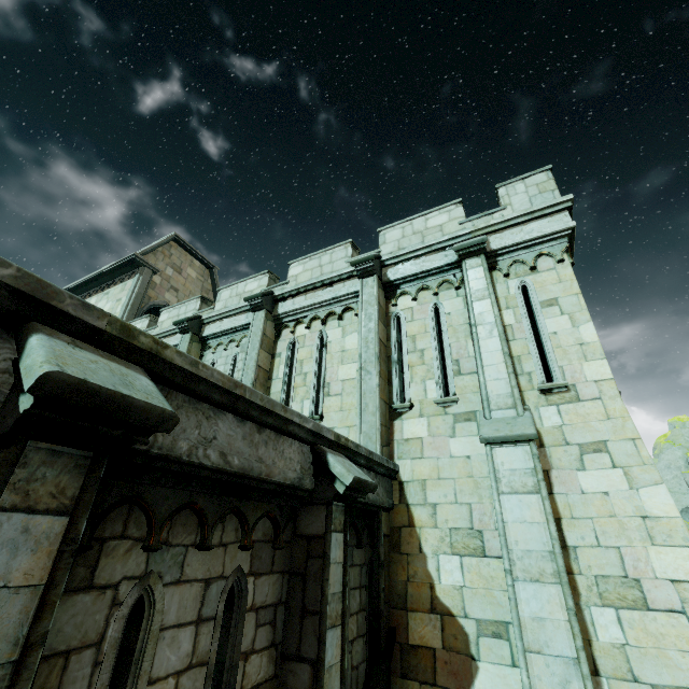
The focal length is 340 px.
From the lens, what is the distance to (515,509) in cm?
525

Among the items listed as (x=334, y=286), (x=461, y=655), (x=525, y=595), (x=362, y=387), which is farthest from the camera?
(x=334, y=286)

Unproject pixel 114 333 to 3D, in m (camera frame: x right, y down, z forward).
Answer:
(-1.61, -0.08, 2.41)

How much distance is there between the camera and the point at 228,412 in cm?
340

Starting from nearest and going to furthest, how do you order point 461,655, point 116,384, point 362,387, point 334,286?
1. point 116,384
2. point 461,655
3. point 362,387
4. point 334,286

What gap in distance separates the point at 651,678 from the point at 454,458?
3.43m

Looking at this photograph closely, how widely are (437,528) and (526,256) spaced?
5.97m

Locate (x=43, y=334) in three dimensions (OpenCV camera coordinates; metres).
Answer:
(-1.72, -0.06, 1.97)

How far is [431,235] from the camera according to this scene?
910 centimetres

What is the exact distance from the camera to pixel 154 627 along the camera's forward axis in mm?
2594

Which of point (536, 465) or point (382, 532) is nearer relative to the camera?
point (536, 465)

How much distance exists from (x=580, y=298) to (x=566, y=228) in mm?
1651

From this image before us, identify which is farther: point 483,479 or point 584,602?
point 483,479

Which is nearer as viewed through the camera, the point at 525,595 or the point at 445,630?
the point at 525,595

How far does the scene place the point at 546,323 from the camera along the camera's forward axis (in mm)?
6906

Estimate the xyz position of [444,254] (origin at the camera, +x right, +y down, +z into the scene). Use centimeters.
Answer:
(249, -224, 860)

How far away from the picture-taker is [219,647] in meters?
3.20

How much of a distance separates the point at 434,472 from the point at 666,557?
3280 millimetres

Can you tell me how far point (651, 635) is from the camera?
170 inches

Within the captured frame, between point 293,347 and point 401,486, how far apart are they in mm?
5046

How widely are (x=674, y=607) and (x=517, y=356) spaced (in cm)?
405

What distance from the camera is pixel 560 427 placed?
235 inches

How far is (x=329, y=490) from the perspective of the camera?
4234mm
